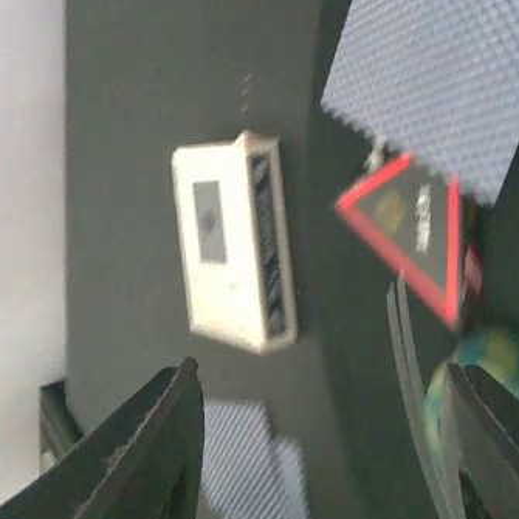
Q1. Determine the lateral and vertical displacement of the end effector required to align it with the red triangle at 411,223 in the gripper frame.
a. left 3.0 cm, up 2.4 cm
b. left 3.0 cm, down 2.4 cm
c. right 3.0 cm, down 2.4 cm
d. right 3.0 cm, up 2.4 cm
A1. c

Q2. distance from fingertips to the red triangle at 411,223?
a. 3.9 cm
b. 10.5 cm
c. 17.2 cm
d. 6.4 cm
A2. b

